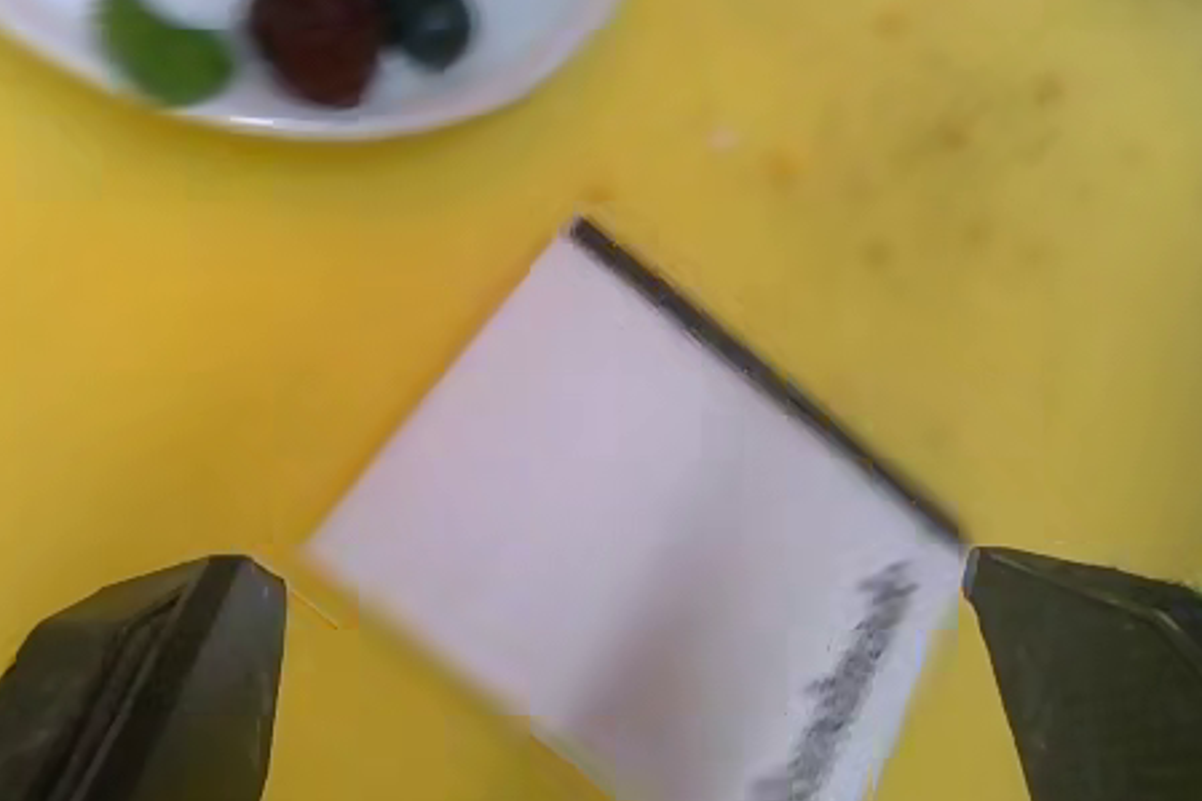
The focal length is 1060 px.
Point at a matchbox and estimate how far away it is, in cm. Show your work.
Pixel: (643, 561)
Edges: (437, 382), (892, 743)
Size in pixels = √((892 - 437)² + (743 - 382)²) = 581 px
Physical size ≈ 9.0 cm
Depth = focal length × physical size / size in pixels = 1060 × 9.0 / 581 = 16.4 cm
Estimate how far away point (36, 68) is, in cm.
15.0
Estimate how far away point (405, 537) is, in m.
0.149
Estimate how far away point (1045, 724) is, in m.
0.088
